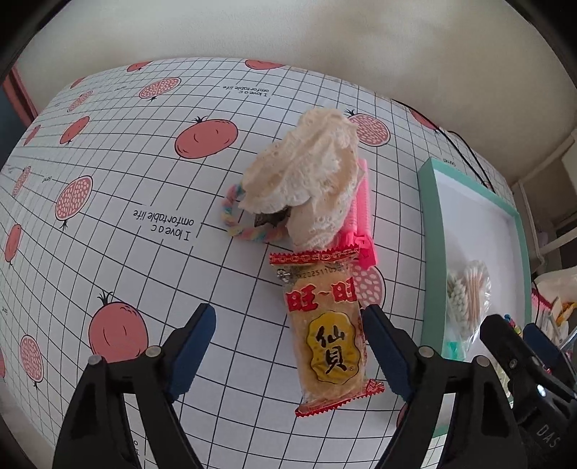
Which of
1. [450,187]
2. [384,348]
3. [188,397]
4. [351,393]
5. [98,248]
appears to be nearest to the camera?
[384,348]

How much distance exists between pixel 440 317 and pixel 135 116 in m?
0.421

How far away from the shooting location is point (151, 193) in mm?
179

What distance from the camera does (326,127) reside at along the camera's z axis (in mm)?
91

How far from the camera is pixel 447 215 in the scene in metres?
0.212

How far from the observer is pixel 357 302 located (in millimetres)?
120

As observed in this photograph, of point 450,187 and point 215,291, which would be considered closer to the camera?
point 215,291

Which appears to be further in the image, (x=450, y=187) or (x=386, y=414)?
(x=450, y=187)

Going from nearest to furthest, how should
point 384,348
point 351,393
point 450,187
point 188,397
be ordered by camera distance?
point 384,348 < point 351,393 < point 188,397 < point 450,187

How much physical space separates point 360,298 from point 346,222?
2.49 inches

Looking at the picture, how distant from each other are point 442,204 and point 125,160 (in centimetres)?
37.6

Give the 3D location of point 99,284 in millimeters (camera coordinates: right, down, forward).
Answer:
(-171, 33, 144)

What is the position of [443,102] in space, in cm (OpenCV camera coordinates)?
(31.2, -29.2, 28.9)

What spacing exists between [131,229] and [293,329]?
166 millimetres

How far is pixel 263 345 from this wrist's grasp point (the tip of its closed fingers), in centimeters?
4.6

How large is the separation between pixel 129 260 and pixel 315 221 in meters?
0.158

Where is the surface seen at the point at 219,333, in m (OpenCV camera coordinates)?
(-0.051, 0.063, 0.150)

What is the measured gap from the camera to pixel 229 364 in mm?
144

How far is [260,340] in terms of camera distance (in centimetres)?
15.3

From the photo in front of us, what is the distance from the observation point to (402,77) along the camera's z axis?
0.283 m

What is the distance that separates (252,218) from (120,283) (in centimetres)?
13.0

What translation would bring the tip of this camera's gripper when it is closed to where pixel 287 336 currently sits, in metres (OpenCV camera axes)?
(0.000, 0.031, 0.026)

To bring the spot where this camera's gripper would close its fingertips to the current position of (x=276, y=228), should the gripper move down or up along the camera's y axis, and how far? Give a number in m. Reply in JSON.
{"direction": "up", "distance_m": 0.049}

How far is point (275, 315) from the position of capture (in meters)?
0.160

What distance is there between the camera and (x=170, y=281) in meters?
0.157

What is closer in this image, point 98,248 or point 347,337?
point 347,337

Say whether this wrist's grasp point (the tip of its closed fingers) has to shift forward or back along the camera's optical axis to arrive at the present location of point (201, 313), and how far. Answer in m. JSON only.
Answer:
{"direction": "back", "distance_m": 0.040}
